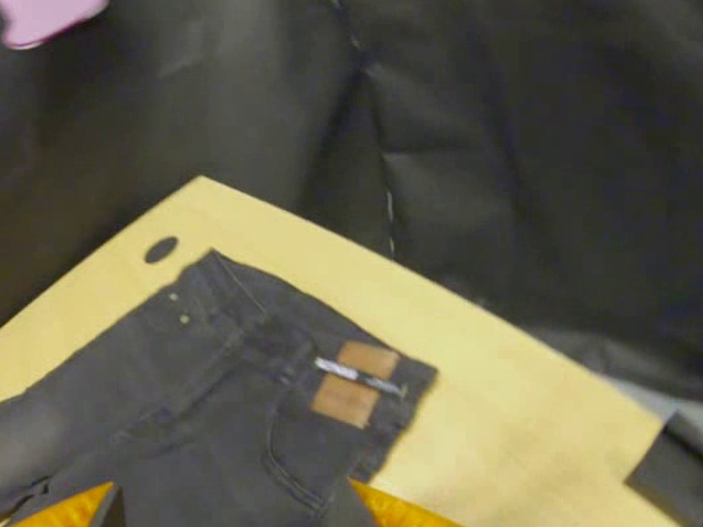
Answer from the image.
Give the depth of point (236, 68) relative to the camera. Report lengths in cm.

60.5 cm

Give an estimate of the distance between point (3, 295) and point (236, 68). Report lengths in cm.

56.4 cm

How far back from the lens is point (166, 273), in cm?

48.0 cm

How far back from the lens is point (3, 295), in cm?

48.8 cm

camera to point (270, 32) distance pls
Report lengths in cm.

60.3 cm

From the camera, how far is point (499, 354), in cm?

28.5 cm

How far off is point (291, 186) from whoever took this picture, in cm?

74.7 cm

